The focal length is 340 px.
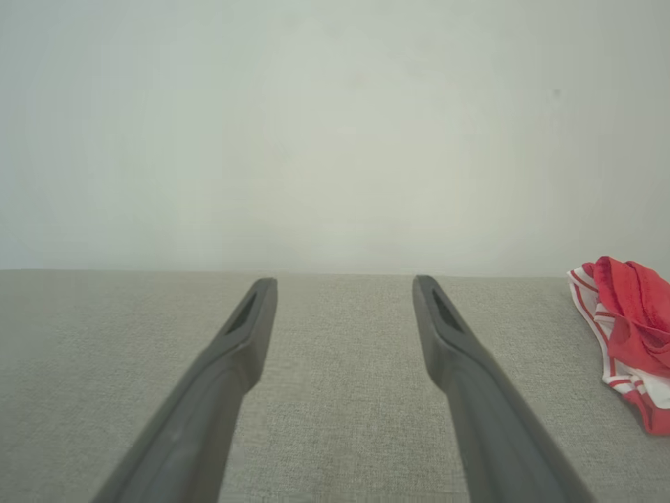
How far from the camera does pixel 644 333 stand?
22.6 cm

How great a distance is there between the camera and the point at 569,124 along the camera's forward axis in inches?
15.51

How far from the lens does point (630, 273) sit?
0.260m

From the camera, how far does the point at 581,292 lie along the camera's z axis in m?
0.293

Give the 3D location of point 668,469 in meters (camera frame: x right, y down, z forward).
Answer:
(0.188, 0.124, 0.174)

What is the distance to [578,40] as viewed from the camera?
36.2cm

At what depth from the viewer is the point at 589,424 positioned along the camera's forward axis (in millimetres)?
205

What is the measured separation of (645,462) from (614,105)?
0.389 m

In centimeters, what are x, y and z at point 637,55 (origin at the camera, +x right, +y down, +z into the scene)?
(34.7, -22.6, 36.0)

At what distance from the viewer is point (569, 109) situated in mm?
388

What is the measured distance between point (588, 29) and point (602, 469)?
43.5cm

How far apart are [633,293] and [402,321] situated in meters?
0.185

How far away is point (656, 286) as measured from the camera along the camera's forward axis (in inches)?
9.67

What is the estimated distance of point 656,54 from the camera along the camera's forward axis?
1.169 ft

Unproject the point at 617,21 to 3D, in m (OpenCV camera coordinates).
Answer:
(0.316, -0.259, 0.351)
